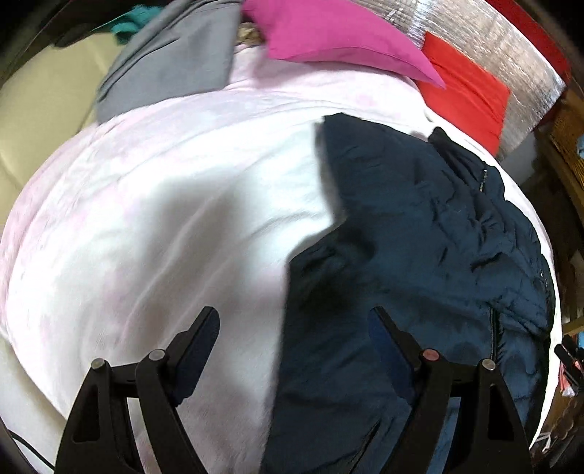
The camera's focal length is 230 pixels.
The spot at pixel column 283, row 205 — depth? Roughly is fine.
0.19 m
Estimate the true distance between the spot at pixel column 101, row 256 and the spot at pixel column 299, row 81. Roughly is fine.
0.41 m
In this picture, how far from the camera is the spot at pixel column 101, row 256? Roughly is fine.
0.14 m
depth from camera for the spot at pixel column 224, row 228
Roughly is fine.
0.17 m
Which is further into the scene, the spot at pixel column 299, row 81 or the spot at pixel column 330, row 344?
the spot at pixel column 299, row 81
What's the z-distance of the spot at pixel column 472, row 244 from the camera? Roughly is fine.
0.17 m
Say whether the spot at pixel column 191, row 240 is located less than 0.11 m from the camera that shot this.
no
